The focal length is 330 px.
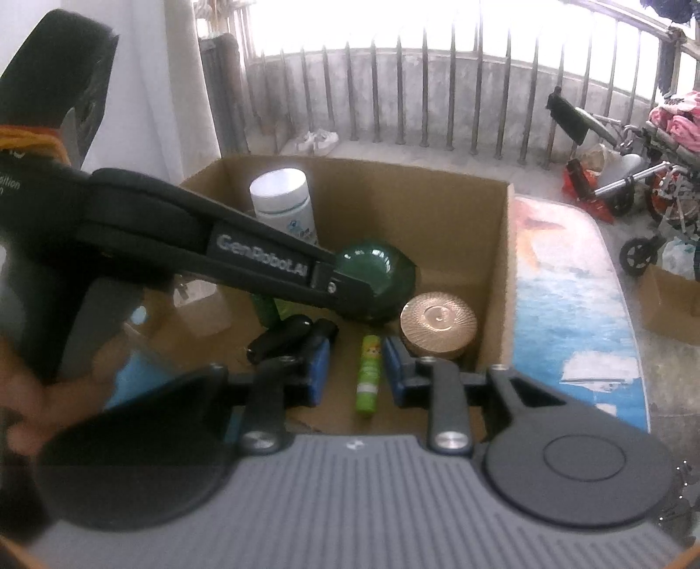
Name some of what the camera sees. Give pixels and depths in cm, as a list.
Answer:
- blue-patterned table (568,315): 28.2 cm

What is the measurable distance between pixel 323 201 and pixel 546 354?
0.267 metres

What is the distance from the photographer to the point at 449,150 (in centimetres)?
183.2

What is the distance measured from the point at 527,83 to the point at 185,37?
167.2 cm

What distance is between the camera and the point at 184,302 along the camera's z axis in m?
0.263

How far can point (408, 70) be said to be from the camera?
1649mm

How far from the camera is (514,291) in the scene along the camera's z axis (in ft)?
0.525

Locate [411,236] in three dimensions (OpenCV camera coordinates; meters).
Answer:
(0.056, -0.033, 0.322)

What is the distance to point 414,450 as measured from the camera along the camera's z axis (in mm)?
55

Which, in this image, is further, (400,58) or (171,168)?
(400,58)

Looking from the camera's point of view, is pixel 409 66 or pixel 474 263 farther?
pixel 409 66

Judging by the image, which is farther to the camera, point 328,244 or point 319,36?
point 319,36

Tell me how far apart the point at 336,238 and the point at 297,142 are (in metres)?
1.688

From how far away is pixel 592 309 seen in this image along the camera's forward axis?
28.2cm

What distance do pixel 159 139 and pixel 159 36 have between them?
0.395m

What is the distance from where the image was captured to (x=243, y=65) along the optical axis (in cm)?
193.5

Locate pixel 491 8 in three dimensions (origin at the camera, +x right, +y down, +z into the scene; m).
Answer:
(0.722, -1.380, 1.197)

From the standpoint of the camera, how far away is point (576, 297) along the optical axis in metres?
0.297
